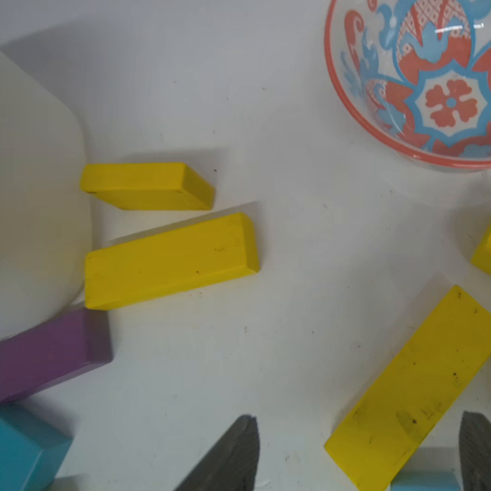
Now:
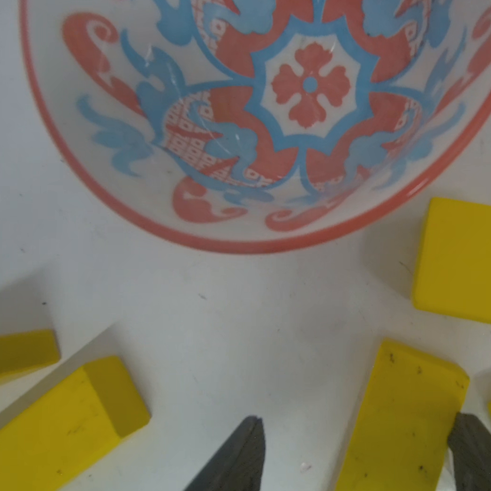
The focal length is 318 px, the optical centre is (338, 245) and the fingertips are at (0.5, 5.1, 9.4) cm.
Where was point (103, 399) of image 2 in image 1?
[245, 238]
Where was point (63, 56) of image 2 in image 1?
[341, 27]
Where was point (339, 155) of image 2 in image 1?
[456, 150]
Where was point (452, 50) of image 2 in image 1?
out of view
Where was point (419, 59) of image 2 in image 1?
out of view
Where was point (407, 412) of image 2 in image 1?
[458, 334]
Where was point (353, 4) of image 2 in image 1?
out of view
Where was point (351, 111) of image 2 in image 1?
[472, 128]
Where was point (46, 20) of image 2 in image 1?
[341, 6]
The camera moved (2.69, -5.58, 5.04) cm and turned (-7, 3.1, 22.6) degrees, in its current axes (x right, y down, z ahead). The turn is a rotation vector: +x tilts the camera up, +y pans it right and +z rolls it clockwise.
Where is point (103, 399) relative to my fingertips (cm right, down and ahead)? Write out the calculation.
Same point in image 1: (245, 238)
Lens distortion: small
Corrected for the turn = (245, 238) rotated by (7, -3.1, -22.6) degrees = (223, 240)
Shift in y = 240 - 399 = -159 px
Pixels from centre = 240 - 245 = -5 px
Depth = (focal length * move down - pixels from centre * move ahead) / shift = (318 * (-5.58) - (-5) * 5.04) / (-159) = (-1774.44 - (-25.2)) / (-159) = -1749.24 / (-159) = 11.0 cm
Right of the camera ≈ -8.3 cm
Down from the camera ≈ 4.9 cm
Offset = (right, down, depth) - fingertips = (-8.3, 4.9, 11.0) - (0.5, 5.1, 9.4) = (-8.8, -0.2, 1.6) cm
Between the fingers? no
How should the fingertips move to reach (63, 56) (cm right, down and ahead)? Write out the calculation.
Same point in image 1: (341, 27)
Lens distortion: small
Corrected for the turn = (341, 27) rotated by (7, -3.1, -22.6) degrees = (222, -16)
Shift in x = 222 - 63 = 159 px
Pixels from centre = 222 - 338 = -116 px
Depth = (focal length * move right - pixels from centre * move ahead) / shift = (318 * 2.69 - (-116) * 5.04) / 159 = (855.42 - (-584.64)) / 159 = 1440.06 / 159 = 9.1 cm
Right of the camera ≈ -7.9 cm
Down from the camera ≈ -5.1 cm
Offset = (right, down, depth) - fingertips = (-7.9, -5.1, 9.1) - (0.5, 5.1, 9.4) = (-8.4, -10.2, -0.3) cm
Between the fingers? no
